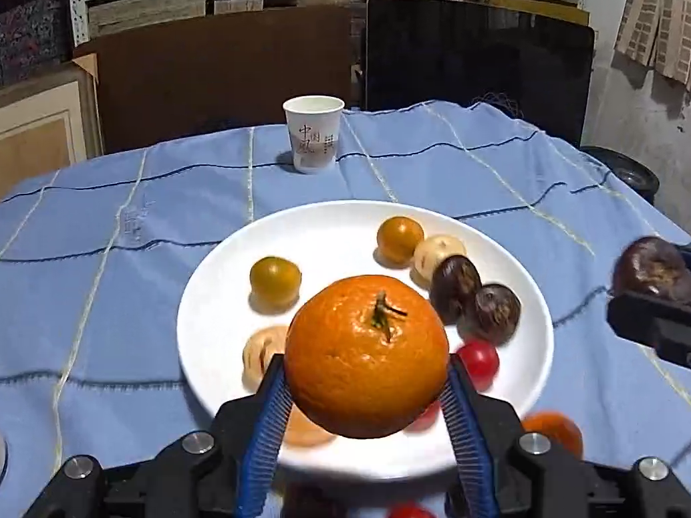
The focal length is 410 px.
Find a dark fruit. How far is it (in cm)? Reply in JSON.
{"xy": [651, 265], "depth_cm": 12.5}
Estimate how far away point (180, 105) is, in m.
1.12
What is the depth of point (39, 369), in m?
0.24
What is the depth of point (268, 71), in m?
1.17
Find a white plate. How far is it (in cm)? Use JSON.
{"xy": [328, 241], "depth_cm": 36.2}
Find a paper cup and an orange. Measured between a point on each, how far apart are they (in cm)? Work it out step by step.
Paper cup: pixel (313, 117), depth ≈ 44.6 cm
Orange: pixel (365, 347), depth ≈ 9.6 cm
Difference across the image ≈ 19.5 cm
Depth difference = 44.6 - 9.6 = 35.0 cm
Straight-line distance = √(difference across the image² + depth difference²) = √(19.5² + 35.0²) = 40.1 cm
